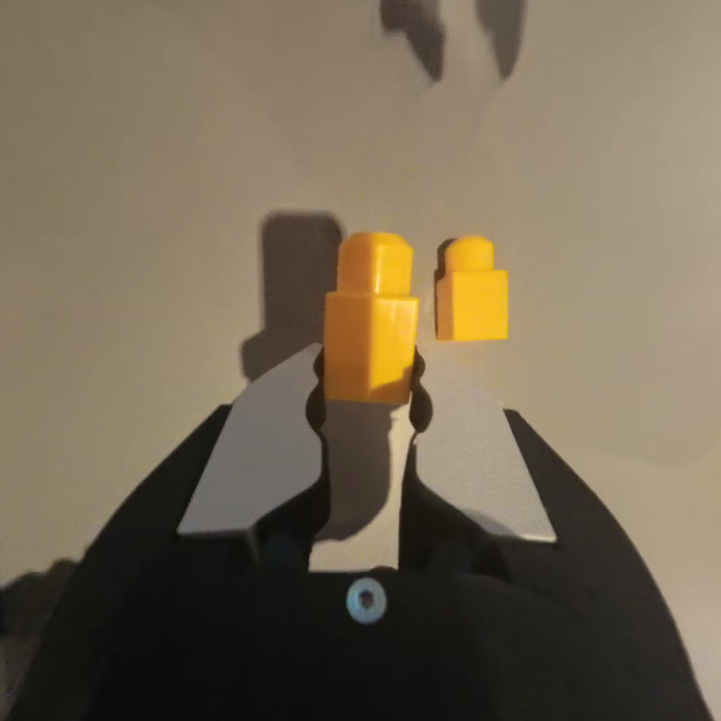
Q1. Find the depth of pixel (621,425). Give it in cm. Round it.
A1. Depth: 22 centimeters.

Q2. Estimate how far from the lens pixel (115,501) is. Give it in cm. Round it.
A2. Pixel (115,501) sits about 20 centimeters away.

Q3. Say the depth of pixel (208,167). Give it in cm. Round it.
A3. The depth is 20 centimeters.

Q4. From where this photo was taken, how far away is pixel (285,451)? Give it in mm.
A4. Estimated at 78 millimeters.

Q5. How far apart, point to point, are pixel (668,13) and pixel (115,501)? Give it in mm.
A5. That's roughly 459 millimeters.

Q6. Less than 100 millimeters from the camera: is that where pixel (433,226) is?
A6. no

